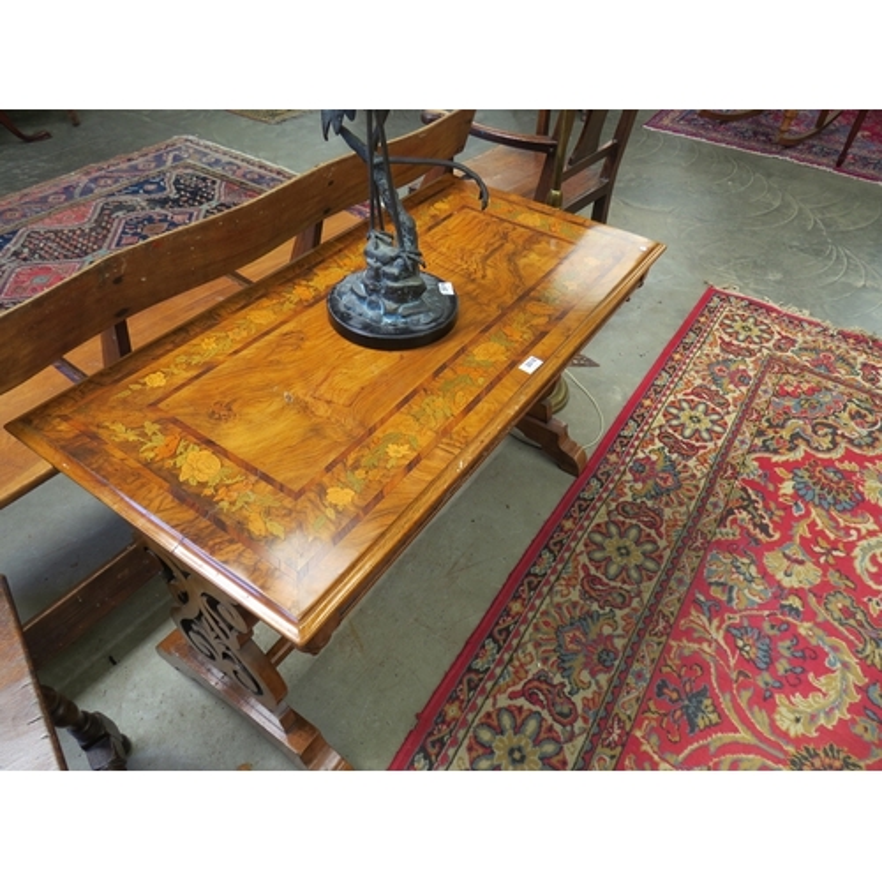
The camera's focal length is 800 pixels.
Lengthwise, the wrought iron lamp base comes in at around 22 cm.
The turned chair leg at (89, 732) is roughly 7 cm across.
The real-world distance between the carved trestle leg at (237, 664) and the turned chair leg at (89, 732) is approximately 29 cm.
